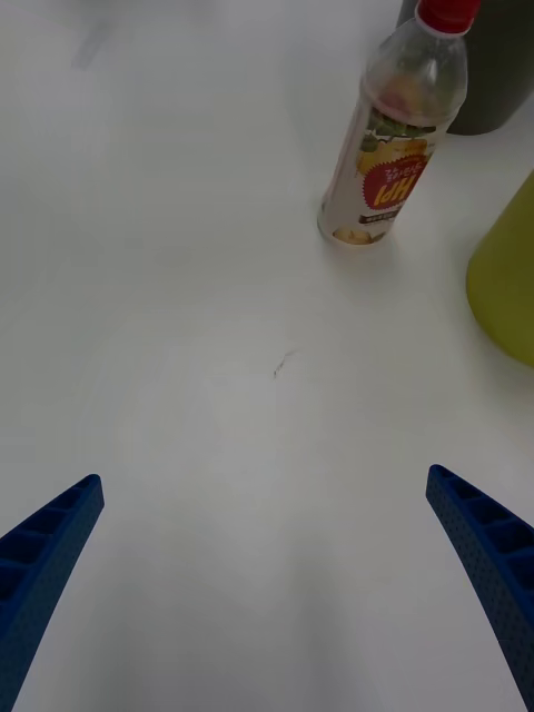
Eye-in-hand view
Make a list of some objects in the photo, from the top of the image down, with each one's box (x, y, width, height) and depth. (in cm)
1. plastic bottle: [318, 0, 161, 245]; 25.9 cm
2. dark gray cup: [397, 0, 137, 135]; 37.6 cm
3. yellow-green cup: [466, 171, 68, 195]; 35.7 cm

